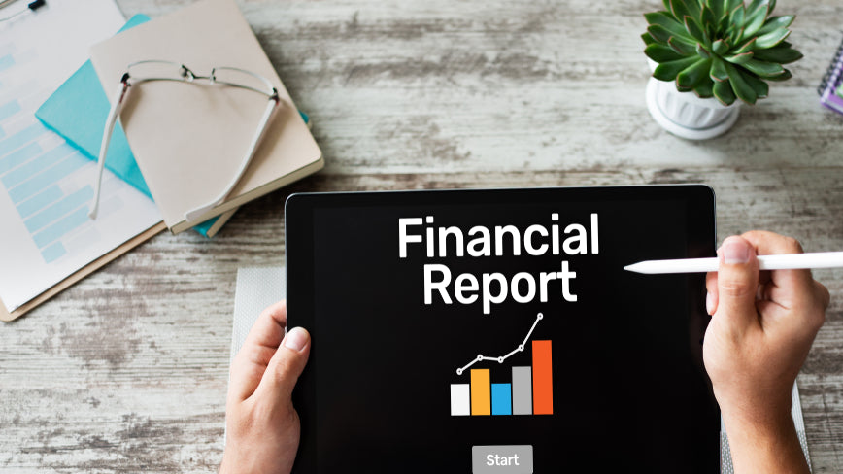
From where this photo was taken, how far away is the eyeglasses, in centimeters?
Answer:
roughly 59.0 centimeters
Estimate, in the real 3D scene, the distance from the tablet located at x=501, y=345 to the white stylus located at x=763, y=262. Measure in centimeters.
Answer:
roughly 18.4 centimeters
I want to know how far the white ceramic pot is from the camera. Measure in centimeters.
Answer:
roughly 58.7 centimeters
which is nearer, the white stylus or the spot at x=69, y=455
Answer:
the white stylus
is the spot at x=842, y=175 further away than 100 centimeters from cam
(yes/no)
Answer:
no
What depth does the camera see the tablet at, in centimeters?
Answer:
roughly 49.7 centimeters
